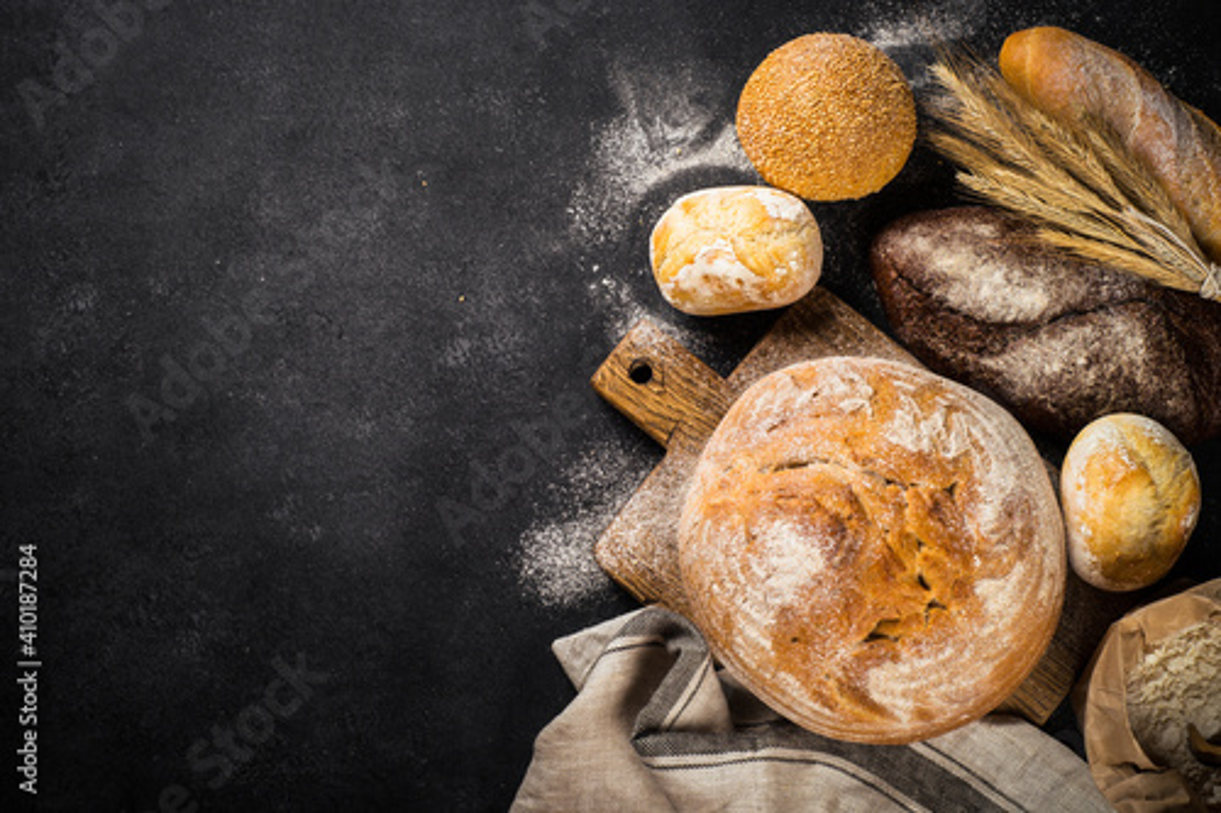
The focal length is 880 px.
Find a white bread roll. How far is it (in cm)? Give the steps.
Pixel: (1126, 501)
Endpoints: (1122, 589), (1131, 416)
Apparent size = √((1131 - 1122)² + (589 - 416)²) = 173 px
True size ≈ 10.1 cm
Depth = focal length × true size / apparent size = 880 × 10.1 / 173 = 51.4 cm
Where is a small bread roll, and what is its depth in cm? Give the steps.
Pixel: (826, 118)
Endpoints: (738, 111), (914, 125)
Apparent size = √((914 - 738)² + (125 - 111)²) = 177 px
True size ≈ 10.9 cm
Depth = focal length × true size / apparent size = 880 × 10.9 / 177 = 54.2 cm
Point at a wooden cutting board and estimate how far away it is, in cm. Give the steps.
Pixel: (697, 416)
Endpoints: (599, 367), (1092, 650)
Apparent size = √((1092 - 599)² + (650 - 367)²) = 568 px
True size ≈ 37.5 cm
Depth = focal length × true size / apparent size = 880 × 37.5 / 568 = 58.1 cm
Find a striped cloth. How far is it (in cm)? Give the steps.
Pixel: (753, 750)
Endpoints: (553, 721), (1105, 799)
Apparent size = √((1105 - 553)² + (799 - 721)²) = 557 px
True size ≈ 35.0 cm
Depth = focal length × true size / apparent size = 880 × 35.0 / 557 = 55.3 cm
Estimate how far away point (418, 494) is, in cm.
62.6
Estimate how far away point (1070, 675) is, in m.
0.561
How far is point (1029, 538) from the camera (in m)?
0.457
